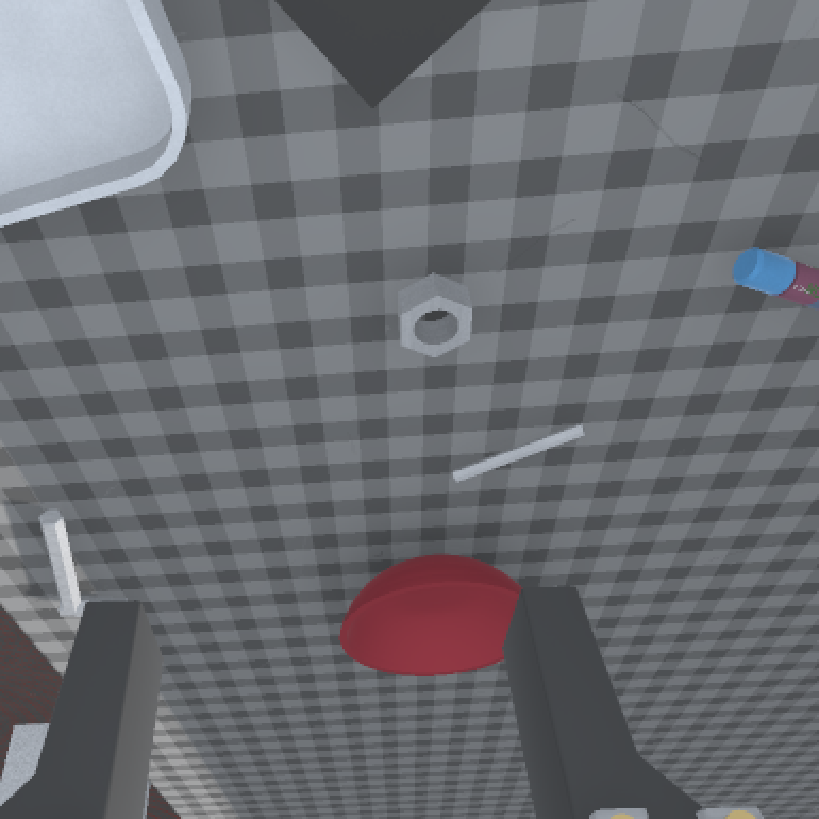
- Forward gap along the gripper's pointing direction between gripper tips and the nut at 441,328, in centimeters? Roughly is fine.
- ~11 cm
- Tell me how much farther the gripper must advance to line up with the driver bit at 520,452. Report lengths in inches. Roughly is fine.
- ~4 in
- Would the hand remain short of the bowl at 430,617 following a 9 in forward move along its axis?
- no
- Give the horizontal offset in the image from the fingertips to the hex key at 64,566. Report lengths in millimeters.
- 103 mm to the left
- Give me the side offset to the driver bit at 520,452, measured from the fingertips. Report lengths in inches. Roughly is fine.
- 3 in to the right
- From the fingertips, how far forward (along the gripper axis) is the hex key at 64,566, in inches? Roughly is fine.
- ~4 in
